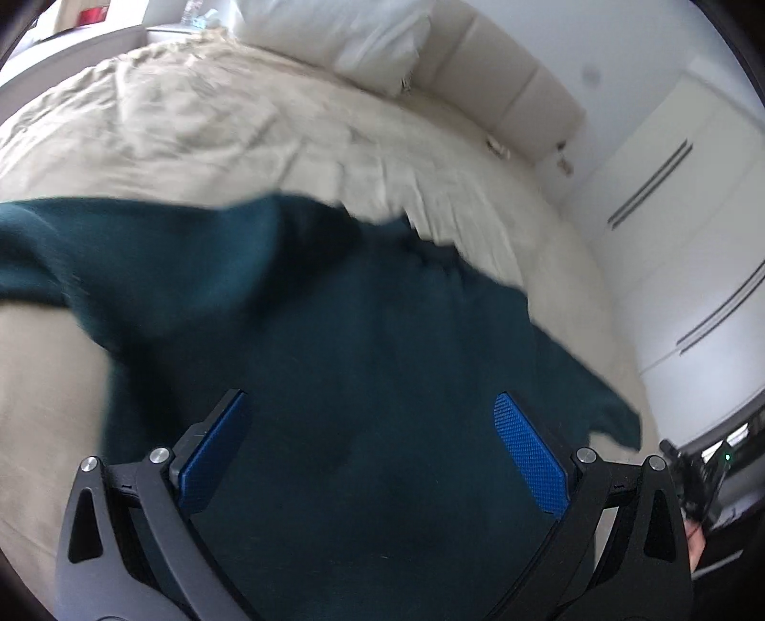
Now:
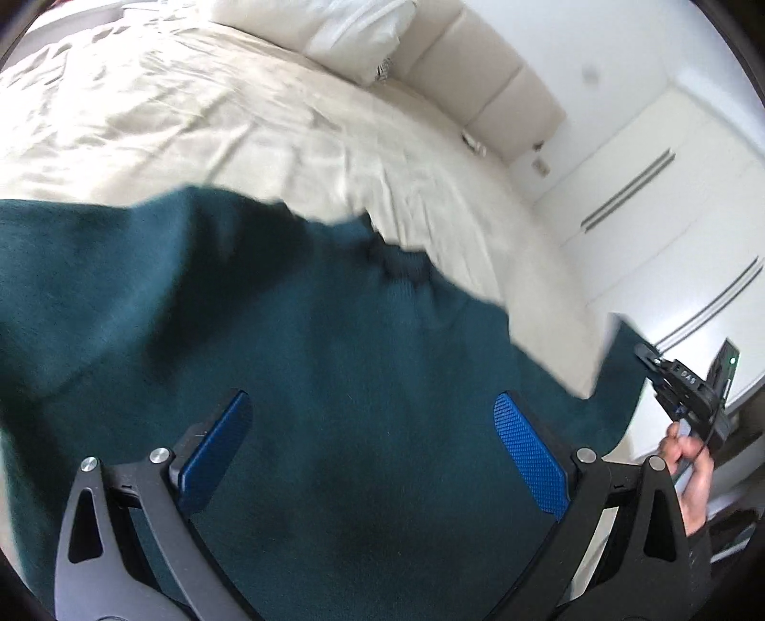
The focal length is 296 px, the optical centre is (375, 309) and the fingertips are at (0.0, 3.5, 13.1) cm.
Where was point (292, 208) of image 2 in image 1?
[349, 210]
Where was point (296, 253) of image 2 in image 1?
[354, 245]
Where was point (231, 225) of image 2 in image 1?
[308, 221]
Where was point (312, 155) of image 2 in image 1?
[354, 167]
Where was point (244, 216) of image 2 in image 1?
[317, 216]
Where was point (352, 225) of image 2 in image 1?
[394, 224]
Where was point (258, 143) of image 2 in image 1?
[309, 158]
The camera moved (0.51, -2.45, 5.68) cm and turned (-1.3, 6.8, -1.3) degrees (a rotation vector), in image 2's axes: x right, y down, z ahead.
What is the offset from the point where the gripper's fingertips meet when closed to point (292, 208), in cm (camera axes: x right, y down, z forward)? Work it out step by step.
In image 1: (349, 210)
Lens distortion: too large to triangulate
Depth by eye ≈ 22.4 cm
Right of the camera ≈ -6.7 cm
Down from the camera ≈ -8.2 cm
From the fingertips = (right, down, depth) - fingertips = (-6.7, -8.2, 22.4) - (0.0, 3.5, 13.1) = (-6.7, -11.7, 9.3) cm
Between the fingers? no
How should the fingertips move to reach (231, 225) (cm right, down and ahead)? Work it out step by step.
In image 1: (308, 221)
Lens distortion: too large to triangulate
Depth by eye ≈ 14.3 cm
Right of the camera ≈ -7.8 cm
Down from the camera ≈ -4.6 cm
From the fingertips = (right, down, depth) - fingertips = (-7.8, -4.6, 14.3) - (0.0, 3.5, 13.1) = (-7.8, -8.1, 1.2) cm
Between the fingers? no
